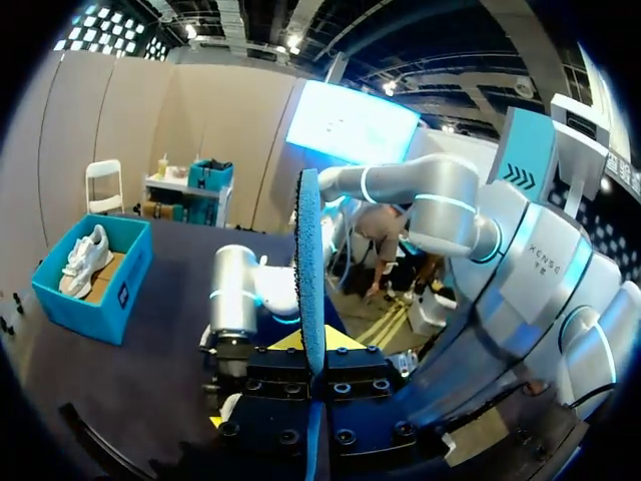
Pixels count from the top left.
Q1. Let me know the depth of point (381, 325). Measure in meters. Just the number.
A1. 1.87

Q2. Out of point (272, 355) and point (316, 133), which one is the farther away?
A2. point (316, 133)

Q3. What is the direct line distance between point (372, 236) and point (316, 133) (meters)? Just the number.
A3. 1.06

